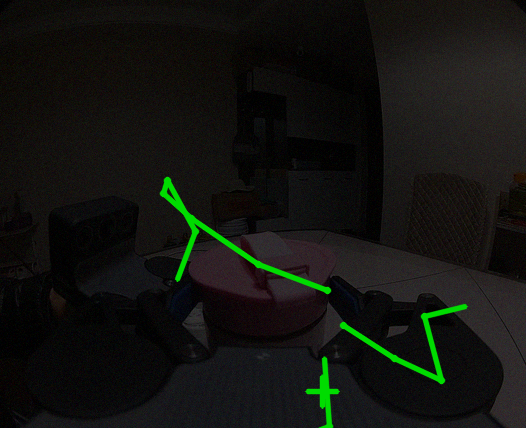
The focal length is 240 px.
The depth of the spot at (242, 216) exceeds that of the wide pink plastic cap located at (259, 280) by 2.24 meters.
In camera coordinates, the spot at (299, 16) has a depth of 1.62 meters.
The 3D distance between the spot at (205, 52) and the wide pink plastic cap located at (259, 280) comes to 2.85 meters.
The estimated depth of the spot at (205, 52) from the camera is 2.16 meters.
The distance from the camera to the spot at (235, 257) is 0.15 meters.
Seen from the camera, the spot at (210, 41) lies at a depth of 2.07 meters.
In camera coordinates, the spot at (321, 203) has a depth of 2.79 meters.
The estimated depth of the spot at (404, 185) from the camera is 1.27 meters.
